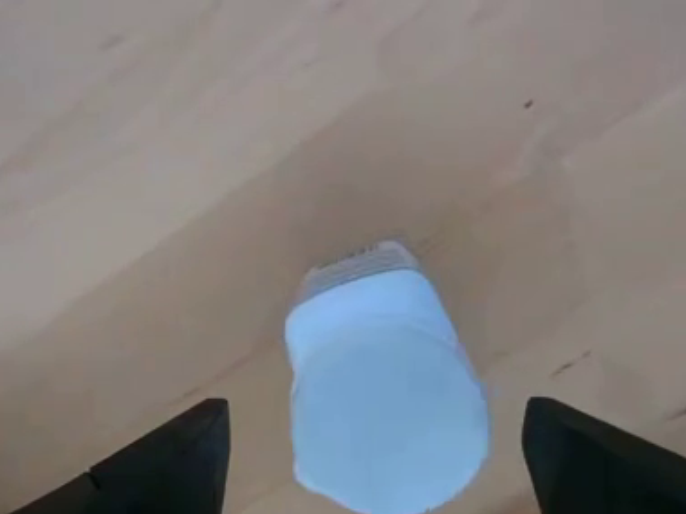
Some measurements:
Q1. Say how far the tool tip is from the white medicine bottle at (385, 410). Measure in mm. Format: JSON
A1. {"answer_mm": 5}

